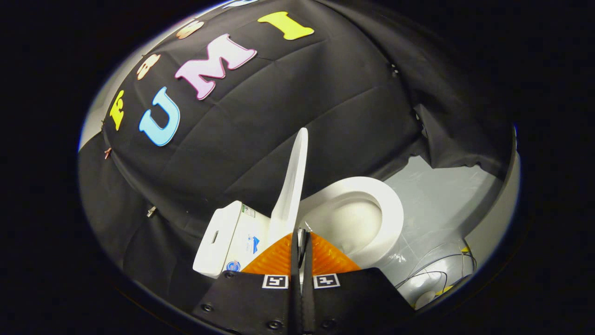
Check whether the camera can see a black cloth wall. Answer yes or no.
yes
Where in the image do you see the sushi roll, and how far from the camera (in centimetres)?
I can't see the sushi roll here.
